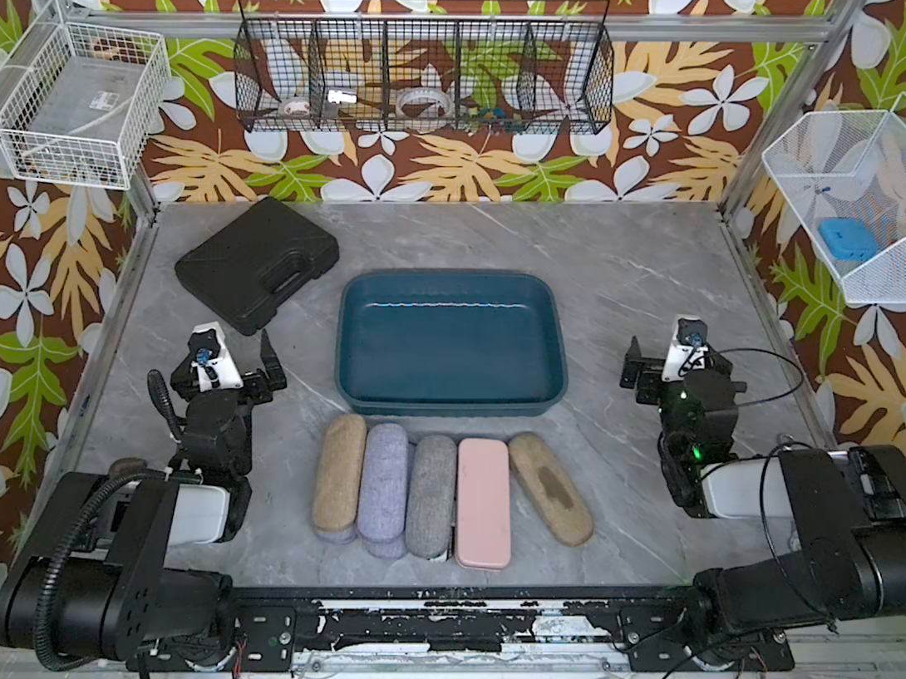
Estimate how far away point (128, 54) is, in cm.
94.9
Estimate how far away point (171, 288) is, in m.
1.095
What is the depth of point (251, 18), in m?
0.921
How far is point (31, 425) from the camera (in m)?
0.893
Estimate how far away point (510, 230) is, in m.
1.192
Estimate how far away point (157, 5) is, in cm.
94.0
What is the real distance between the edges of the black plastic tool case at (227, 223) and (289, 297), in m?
0.186
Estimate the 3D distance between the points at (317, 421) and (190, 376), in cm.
22.6
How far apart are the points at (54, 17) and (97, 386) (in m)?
0.578
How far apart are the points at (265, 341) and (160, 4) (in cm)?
54.9
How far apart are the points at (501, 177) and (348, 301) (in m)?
0.426
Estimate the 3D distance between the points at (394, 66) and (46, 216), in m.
0.589
